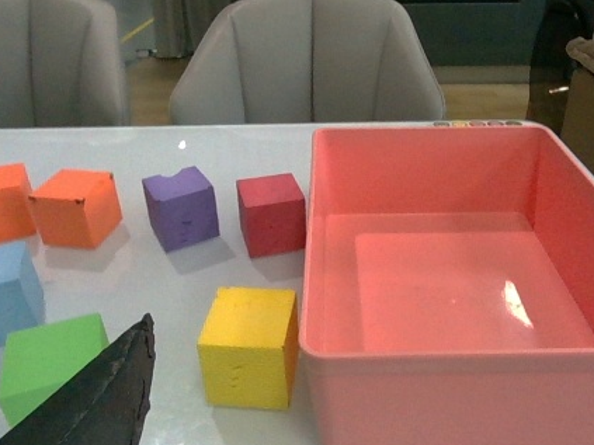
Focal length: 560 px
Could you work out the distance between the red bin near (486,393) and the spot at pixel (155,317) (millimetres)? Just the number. 300
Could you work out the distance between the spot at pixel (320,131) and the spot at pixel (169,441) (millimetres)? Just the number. 326
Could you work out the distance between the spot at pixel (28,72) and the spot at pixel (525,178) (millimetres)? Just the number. 953
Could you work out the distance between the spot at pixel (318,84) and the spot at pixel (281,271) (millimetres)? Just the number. 608
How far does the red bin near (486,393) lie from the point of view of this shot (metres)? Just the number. 0.328
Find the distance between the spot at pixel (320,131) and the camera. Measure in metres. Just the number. 0.578
